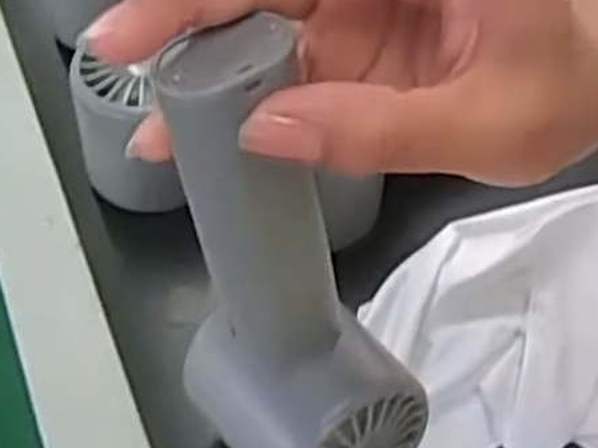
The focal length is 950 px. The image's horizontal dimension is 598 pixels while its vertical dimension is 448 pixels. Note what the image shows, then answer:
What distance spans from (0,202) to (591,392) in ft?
0.788

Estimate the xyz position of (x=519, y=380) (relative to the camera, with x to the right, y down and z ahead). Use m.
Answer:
(0.074, 0.053, 0.324)

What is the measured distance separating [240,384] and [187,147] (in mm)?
98

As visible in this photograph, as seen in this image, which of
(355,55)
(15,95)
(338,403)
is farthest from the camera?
(15,95)

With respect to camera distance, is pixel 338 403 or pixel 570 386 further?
pixel 570 386

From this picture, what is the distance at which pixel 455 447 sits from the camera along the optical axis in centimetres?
31.5

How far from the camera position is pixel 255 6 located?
210 millimetres

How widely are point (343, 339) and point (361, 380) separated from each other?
0.017m

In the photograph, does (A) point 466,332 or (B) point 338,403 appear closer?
(B) point 338,403

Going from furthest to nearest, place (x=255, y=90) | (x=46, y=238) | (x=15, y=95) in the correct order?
(x=15, y=95) > (x=46, y=238) > (x=255, y=90)

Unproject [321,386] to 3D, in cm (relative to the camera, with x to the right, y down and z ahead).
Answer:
(0.6, 4.6, 26.9)

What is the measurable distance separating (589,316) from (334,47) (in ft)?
0.498

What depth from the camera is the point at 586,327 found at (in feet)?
1.086

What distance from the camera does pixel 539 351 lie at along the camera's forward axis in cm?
32.8

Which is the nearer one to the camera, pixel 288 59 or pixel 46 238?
pixel 288 59

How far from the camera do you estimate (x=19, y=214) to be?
384 mm

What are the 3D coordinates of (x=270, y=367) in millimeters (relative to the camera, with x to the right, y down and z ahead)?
(-9, 43, 282)

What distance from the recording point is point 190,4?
0.199m

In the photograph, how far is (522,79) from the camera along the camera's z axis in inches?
8.43

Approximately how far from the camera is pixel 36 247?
1.229 ft

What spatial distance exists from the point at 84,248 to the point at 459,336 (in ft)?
0.488

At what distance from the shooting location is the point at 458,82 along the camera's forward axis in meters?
0.210

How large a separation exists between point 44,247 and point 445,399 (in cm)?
16.6
